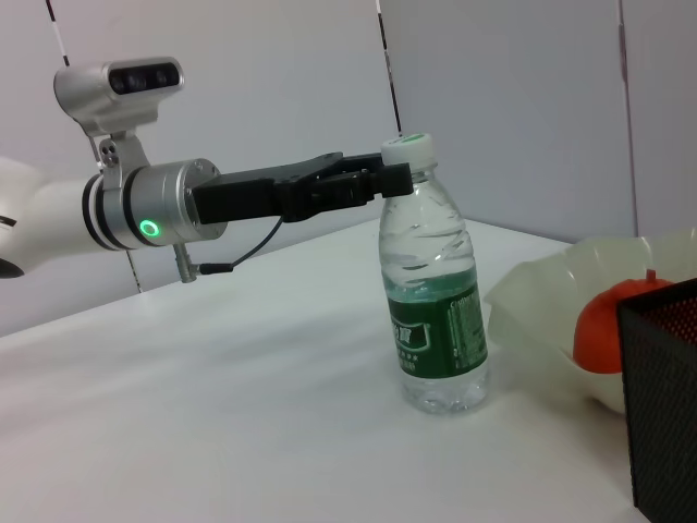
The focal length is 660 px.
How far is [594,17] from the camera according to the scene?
58.8 cm

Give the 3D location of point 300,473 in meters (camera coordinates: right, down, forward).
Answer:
(-0.034, 0.128, 0.402)

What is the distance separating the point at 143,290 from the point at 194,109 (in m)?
0.242

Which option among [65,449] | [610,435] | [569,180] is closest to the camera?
[610,435]

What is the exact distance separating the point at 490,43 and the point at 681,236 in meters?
0.326

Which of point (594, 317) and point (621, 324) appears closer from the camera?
point (621, 324)

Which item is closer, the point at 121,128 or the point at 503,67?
the point at 121,128

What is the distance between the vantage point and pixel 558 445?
14.97 inches

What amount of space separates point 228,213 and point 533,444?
0.229 meters

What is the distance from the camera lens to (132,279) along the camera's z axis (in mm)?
854

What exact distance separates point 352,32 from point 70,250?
55.4cm

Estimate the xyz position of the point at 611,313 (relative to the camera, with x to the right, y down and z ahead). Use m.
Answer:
(0.153, 0.030, 0.399)

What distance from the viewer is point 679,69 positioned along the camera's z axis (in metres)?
0.528

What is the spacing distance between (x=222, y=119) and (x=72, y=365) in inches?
14.45

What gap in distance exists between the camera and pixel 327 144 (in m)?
0.912

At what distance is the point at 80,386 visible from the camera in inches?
23.25

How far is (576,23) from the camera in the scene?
60.8 centimetres

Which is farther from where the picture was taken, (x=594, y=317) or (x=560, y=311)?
(x=560, y=311)

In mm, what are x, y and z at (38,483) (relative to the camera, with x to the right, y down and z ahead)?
(-214, 149, 450)

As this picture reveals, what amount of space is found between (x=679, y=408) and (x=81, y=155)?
2.398ft

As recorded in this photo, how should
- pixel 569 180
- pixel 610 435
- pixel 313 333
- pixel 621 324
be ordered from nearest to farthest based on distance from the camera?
pixel 621 324 < pixel 610 435 < pixel 313 333 < pixel 569 180

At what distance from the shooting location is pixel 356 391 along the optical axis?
484mm

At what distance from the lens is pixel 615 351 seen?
383mm
